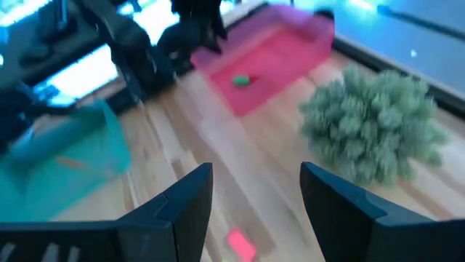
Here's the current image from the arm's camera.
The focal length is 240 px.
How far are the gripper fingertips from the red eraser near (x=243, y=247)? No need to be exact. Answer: approximately 25 cm
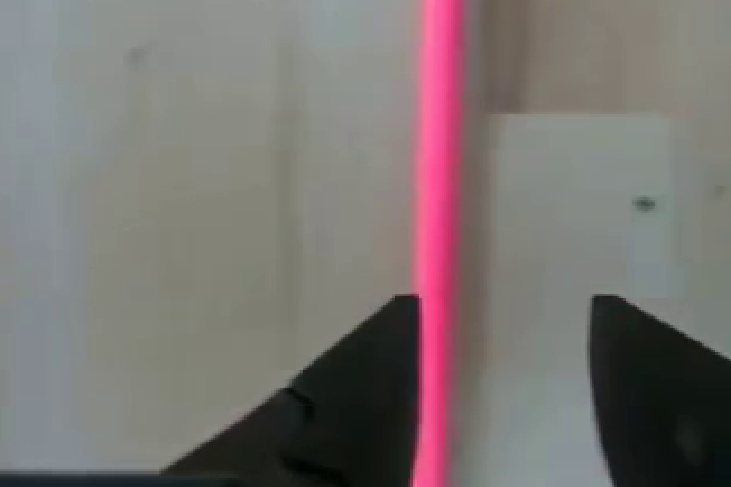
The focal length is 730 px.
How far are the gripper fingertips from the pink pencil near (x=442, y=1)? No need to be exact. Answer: approximately 8 cm
